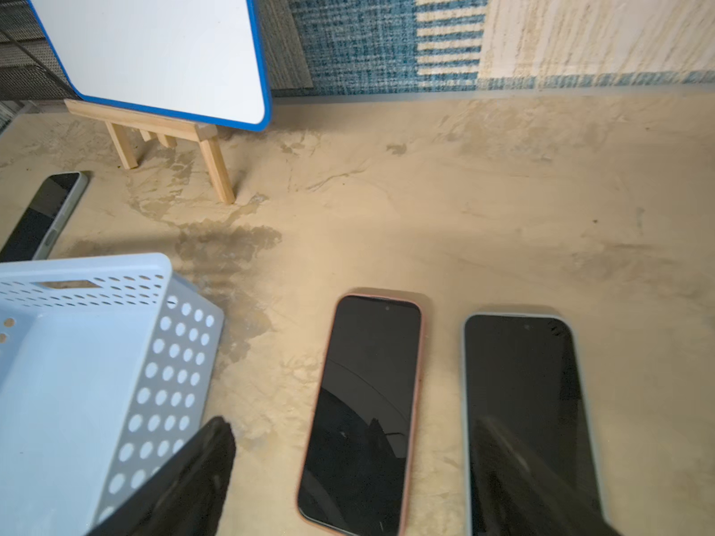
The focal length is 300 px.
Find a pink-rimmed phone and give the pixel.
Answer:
(364, 408)

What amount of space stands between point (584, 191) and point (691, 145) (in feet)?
0.32

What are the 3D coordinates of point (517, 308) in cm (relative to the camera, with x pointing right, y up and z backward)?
(12.4, -2.9, -23.6)

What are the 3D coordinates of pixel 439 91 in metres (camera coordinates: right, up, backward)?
(0.100, 0.203, -0.372)

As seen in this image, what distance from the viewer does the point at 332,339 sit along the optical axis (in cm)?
24.7

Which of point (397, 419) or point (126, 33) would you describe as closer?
point (397, 419)

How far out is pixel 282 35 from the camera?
0.37 metres

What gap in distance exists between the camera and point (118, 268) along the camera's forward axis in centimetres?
22.6

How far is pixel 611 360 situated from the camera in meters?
0.21

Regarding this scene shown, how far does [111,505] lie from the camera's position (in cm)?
16.8

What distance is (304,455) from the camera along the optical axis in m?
0.22

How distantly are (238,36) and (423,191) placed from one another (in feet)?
0.63

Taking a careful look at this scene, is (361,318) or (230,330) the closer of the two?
(361,318)

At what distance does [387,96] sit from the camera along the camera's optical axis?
1.226ft

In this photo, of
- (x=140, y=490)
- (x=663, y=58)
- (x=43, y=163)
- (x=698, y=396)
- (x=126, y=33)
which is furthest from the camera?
(x=43, y=163)

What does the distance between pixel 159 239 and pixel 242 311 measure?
0.504 feet

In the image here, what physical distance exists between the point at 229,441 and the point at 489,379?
17.9 cm

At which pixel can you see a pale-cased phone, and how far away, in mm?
(527, 394), 205 mm

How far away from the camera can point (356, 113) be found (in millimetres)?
364
